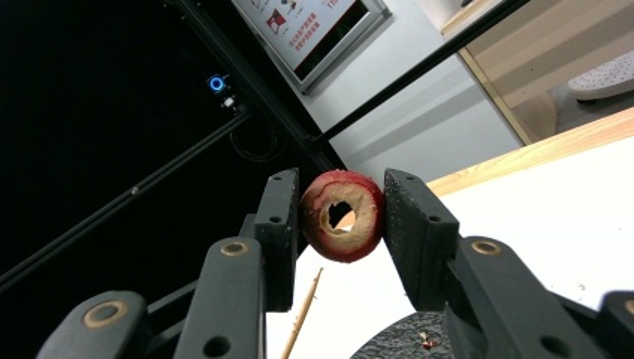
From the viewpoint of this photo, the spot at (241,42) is 159.6 centimeters away.
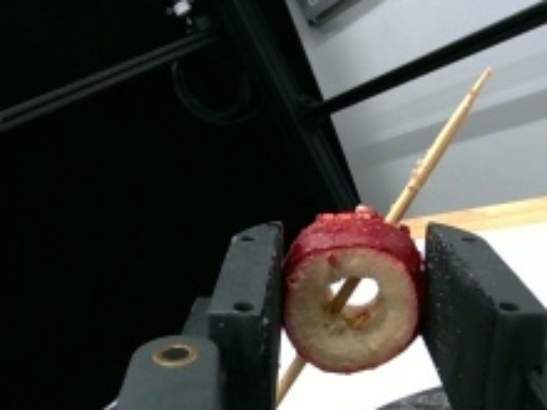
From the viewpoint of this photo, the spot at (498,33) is 111.4 centimeters away.
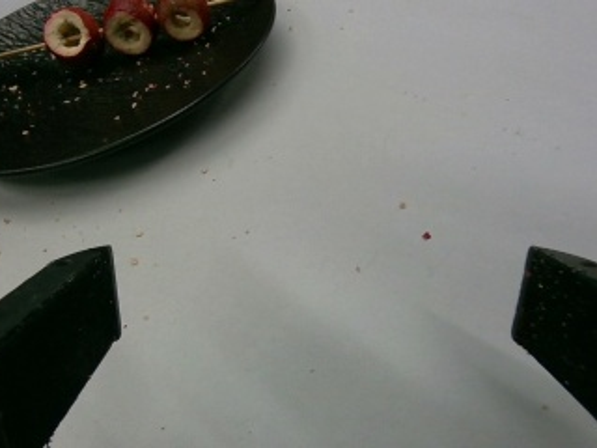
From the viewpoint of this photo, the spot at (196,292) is 14.0 centimeters away.
